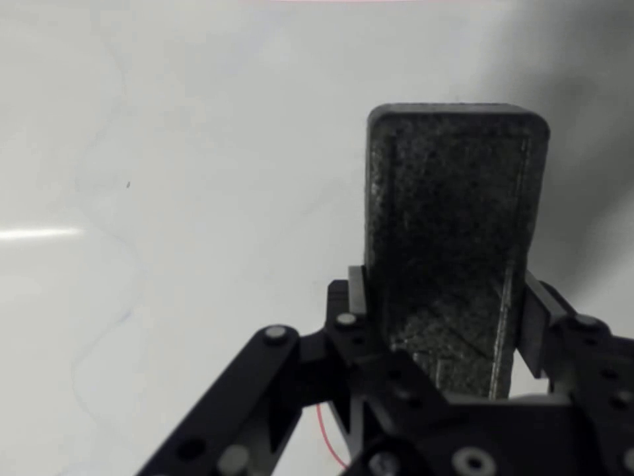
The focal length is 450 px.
How far does the black block at (452, 198) sit from the spot at pixel (441, 87)?
Options: 25.2 centimeters | 52.0 centimeters | 5.9 centimeters | 12.2 centimeters

12.2 centimeters

Next, the distance between the spot at pixel (119, 408) and the spot at pixel (249, 184).
Options: 33.0 centimeters | 23.3 centimeters | 16.5 centimeters | 46.8 centimeters

16.5 centimeters

Give me the range from the camera to the black block at (452, 198).
Options: 7.5 centimeters | 42.3 centimeters | 23.8 centimeters | 13.4 centimeters

13.4 centimeters

how much further is the spot at pixel (249, 184) than the spot at pixel (494, 194) from the cam
Options: 18.7 centimeters | 12.1 centimeters

12.1 centimeters

How far away does the spot at pixel (539, 309) sit from the point where this was shot?
Options: 13.6 centimeters | 26.0 centimeters

13.6 centimeters

